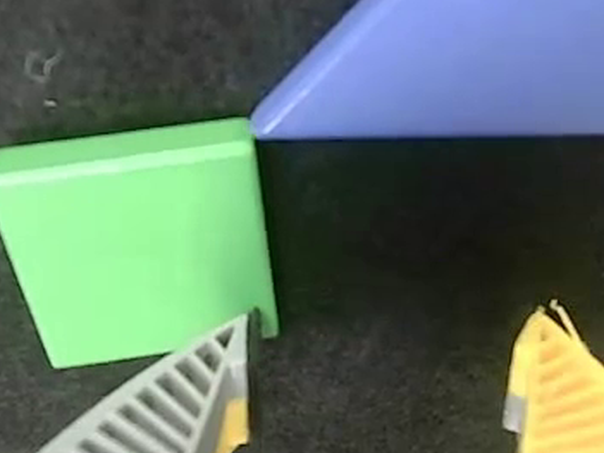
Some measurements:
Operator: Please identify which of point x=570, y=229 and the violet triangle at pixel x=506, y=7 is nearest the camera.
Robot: The violet triangle at pixel x=506, y=7.
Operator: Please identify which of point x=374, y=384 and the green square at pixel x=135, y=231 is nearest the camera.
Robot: The green square at pixel x=135, y=231.
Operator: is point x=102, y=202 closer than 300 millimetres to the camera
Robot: Yes.
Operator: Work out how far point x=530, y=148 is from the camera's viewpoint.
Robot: 108 millimetres.
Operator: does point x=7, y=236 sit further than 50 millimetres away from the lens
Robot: Yes.
